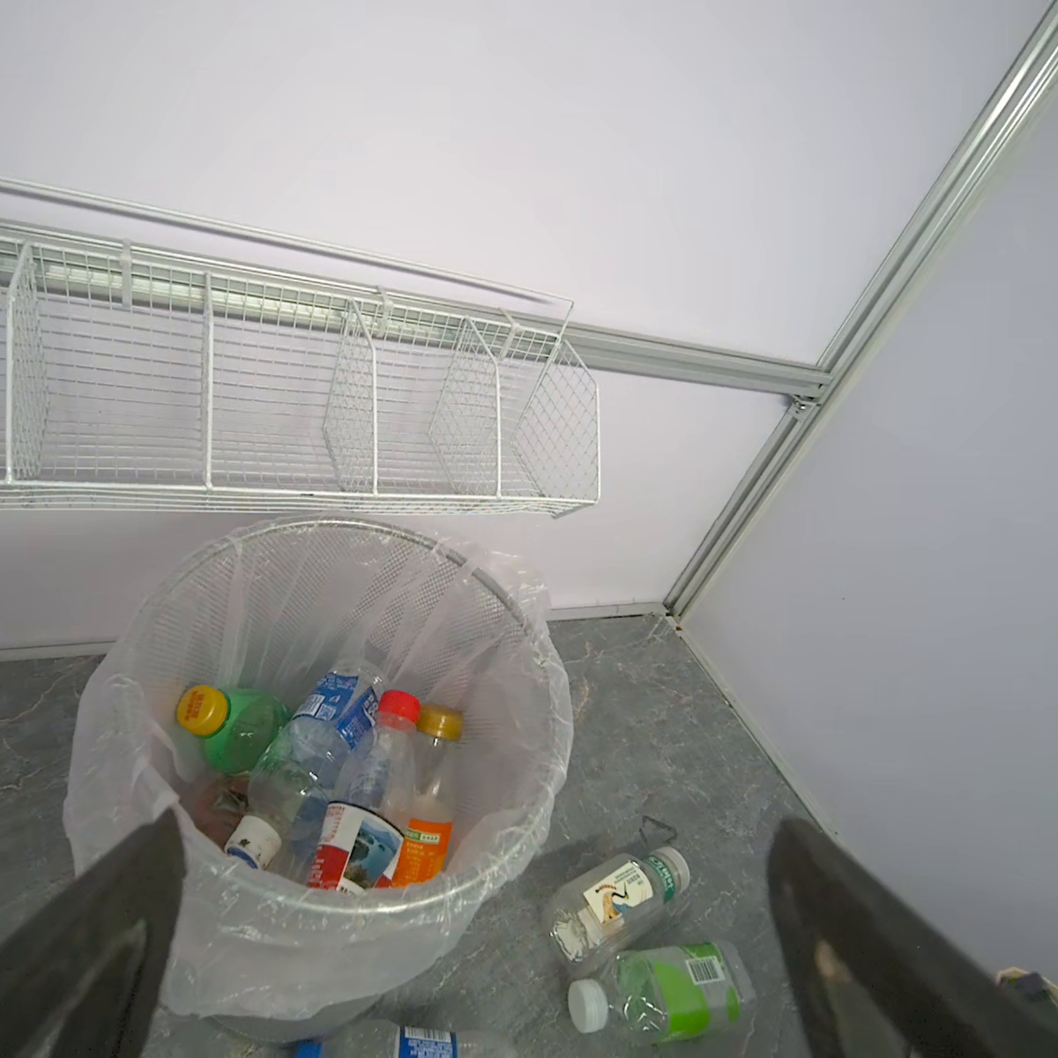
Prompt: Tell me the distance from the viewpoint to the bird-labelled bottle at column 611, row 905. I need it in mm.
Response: 528 millimeters.

